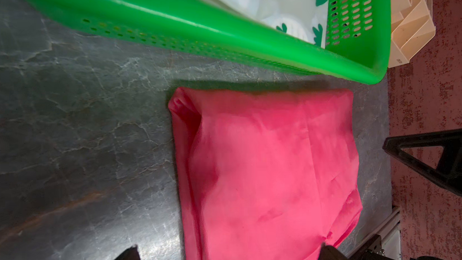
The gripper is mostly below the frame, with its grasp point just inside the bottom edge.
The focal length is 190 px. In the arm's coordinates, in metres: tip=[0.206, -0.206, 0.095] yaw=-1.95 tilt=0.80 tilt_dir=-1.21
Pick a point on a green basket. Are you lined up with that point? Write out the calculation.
Green basket: at (147, 14)
Where the gripper would land, going straight down: (169, 213)
Error right in the image ≈ -0.043 m
Error up in the image ≈ 0.093 m
Image right, in the arm's axes = (cos(yaw), sin(yaw)) = (cos(-1.95), sin(-1.95)) = (-0.370, -0.929)
Image up, in the arm's axes = (-sin(yaw), cos(yaw)) = (0.929, -0.370)
Move = error right * image right + error up * image up = -0.043 * (-0.370, -0.929) + 0.093 * (0.929, -0.370) = (0.102, 0.006) m
Goal = tip + move = (0.206, -0.206) + (0.102, 0.006) = (0.308, -0.200) m
Distance to move = sqrt(0.102^2 + 0.006^2) = 0.102 m
Lined up (within 0.02 m)? 0.102 >= 0.02, so no
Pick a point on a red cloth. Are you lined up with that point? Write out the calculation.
Red cloth: at (267, 160)
Where the gripper would land, going straight down: (169, 213)
Error right in the image ≈ 0.078 m
Error up in the image ≈ 0.043 m
Image right, in the arm's axes = (cos(yaw), sin(yaw)) = (cos(-1.95), sin(-1.95)) = (-0.370, -0.929)
Image up, in the arm's axes = (-sin(yaw), cos(yaw)) = (0.929, -0.370)
Move = error right * image right + error up * image up = 0.078 * (-0.370, -0.929) + 0.043 * (0.929, -0.370) = (0.011, -0.088) m
Goal = tip + move = (0.206, -0.206) + (0.011, -0.088) = (0.217, -0.294) m
Distance to move = sqrt(0.011^2 + (-0.088)^2) = 0.089 m
Lined up (within 0.02 m)? 0.089 >= 0.02, so no
